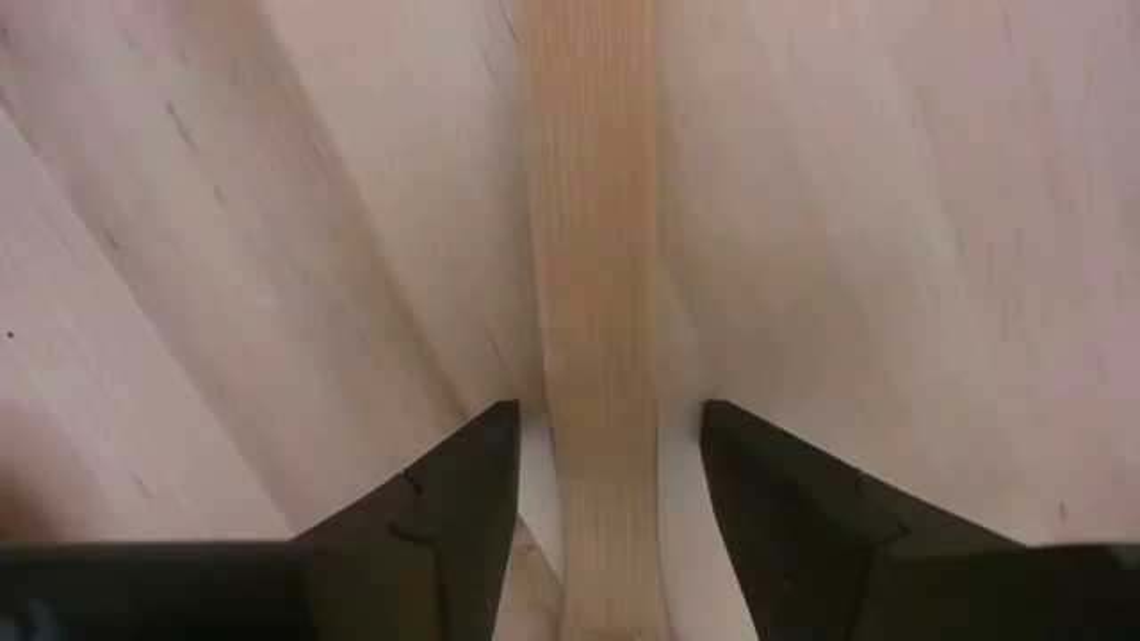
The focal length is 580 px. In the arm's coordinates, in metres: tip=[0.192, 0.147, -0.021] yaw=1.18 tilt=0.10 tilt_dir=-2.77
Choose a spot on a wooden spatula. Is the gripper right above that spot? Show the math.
Wooden spatula: pixel (597, 339)
Going straight down, the gripper lands at: (620, 421)
Error right in the image ≈ -0.005 m
Error up in the image ≈ 0.020 m
Image right, in the arm's axes = (cos(yaw), sin(yaw)) = (cos(1.18), sin(1.18)) = (0.381, 0.925)
Image up, in the arm's axes = (-sin(yaw), cos(yaw)) = (-0.925, 0.381)
Move = error right × image right + error up × image up = -0.005 × (0.381, 0.925) + 0.020 × (-0.925, 0.381) = (-0.020, 0.003) m
Goal = tip + move = (0.192, 0.147) + (-0.020, 0.003) = (0.172, 0.150) m
Length of the move = √((-0.020)² + 0.003²) = 0.02022 m
Lined up (within 0.02 m)? 0.02022 ≥ 0.02, so no
